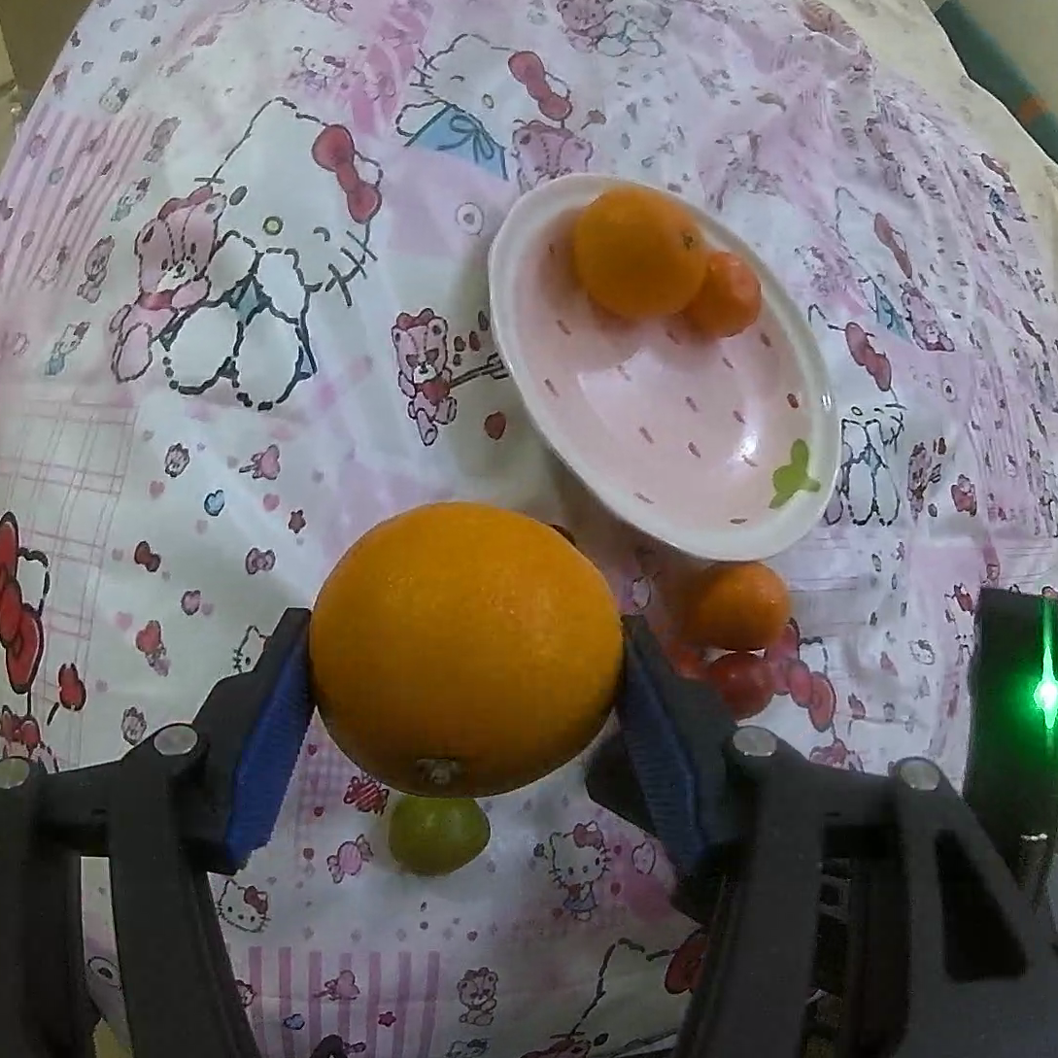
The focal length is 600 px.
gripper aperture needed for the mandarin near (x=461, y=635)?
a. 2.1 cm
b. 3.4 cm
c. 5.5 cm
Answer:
c
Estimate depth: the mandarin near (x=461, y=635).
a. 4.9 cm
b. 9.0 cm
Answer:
b
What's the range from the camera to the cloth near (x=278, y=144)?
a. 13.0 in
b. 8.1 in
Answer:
b
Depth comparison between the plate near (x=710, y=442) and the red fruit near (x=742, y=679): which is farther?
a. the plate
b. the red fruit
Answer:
a
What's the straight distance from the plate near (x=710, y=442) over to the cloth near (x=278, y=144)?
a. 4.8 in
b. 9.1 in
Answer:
b
